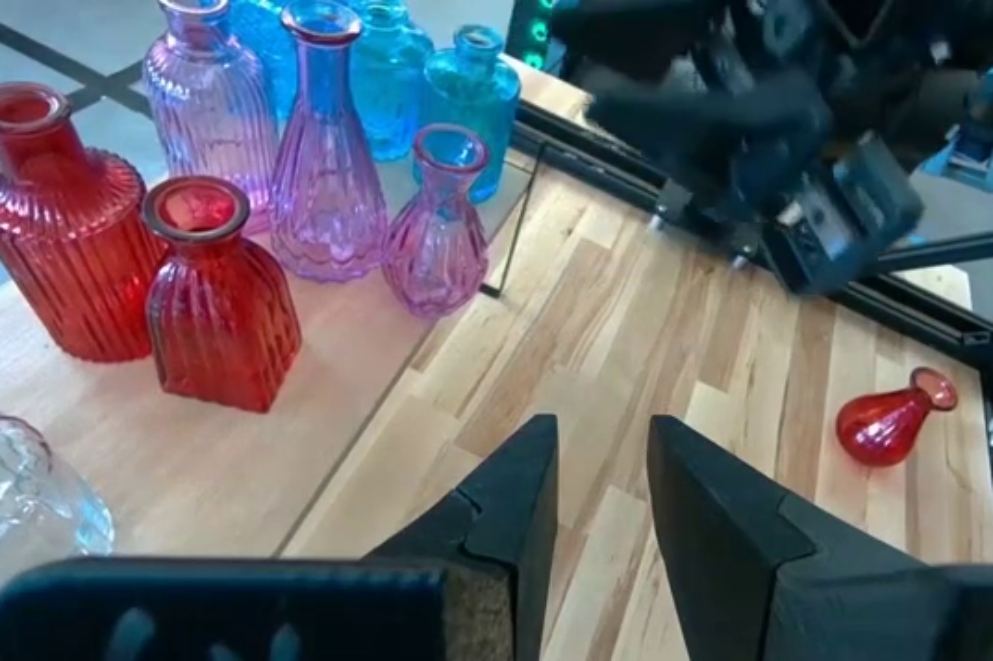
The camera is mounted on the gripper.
With y measured upward from the image's bottom edge, is the y of the ribbed pink vase @ 434,252 less than the y of the blue vase @ 471,82?
(A) no
(B) yes
B
A caption banner slides in from one edge of the photo. From which edge, bottom or top, must it come to cover the ribbed pink vase @ 434,252 before the blue vase @ 471,82?
(A) bottom
(B) top
A
